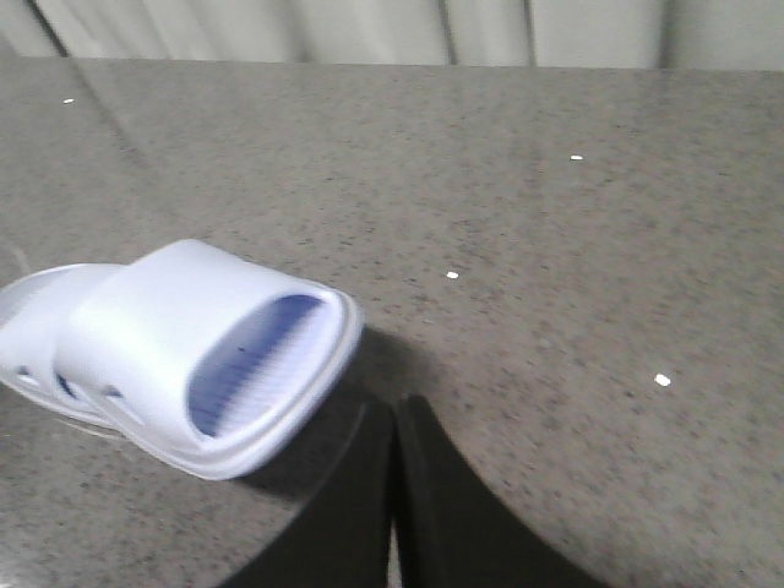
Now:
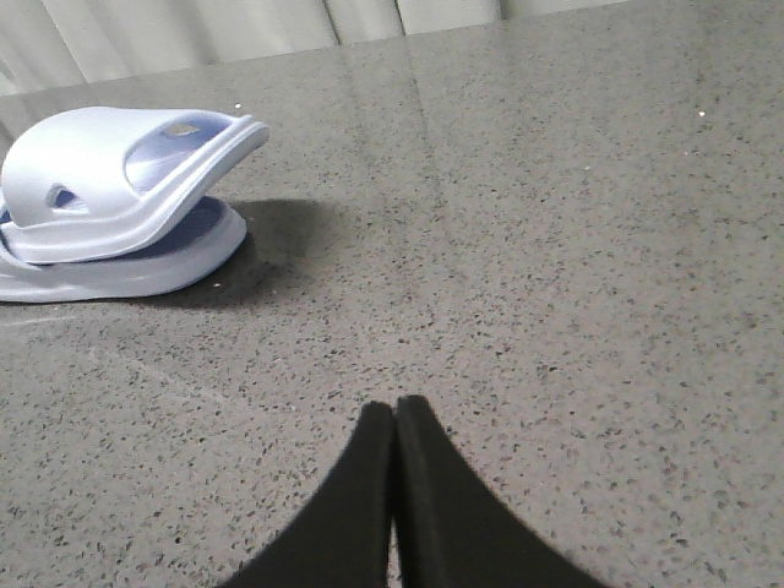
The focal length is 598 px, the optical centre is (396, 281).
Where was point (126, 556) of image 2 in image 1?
out of view
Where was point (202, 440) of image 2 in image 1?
out of view
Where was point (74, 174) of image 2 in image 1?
[131, 386]
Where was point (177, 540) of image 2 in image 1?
out of view
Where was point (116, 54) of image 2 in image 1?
[204, 35]
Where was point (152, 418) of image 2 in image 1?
out of view
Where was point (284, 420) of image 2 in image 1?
out of view
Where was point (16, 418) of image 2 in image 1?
out of view
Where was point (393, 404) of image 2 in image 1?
on the gripper
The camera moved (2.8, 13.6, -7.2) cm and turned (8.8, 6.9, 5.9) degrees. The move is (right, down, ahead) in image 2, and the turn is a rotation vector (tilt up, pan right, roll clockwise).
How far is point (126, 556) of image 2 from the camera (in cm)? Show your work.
Same point in image 1: out of view, so can't triangulate
Estimated depth ≈ 22.0 cm
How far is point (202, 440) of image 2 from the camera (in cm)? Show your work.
Same point in image 1: out of view, so can't triangulate
Estimated depth ≈ 25.4 cm
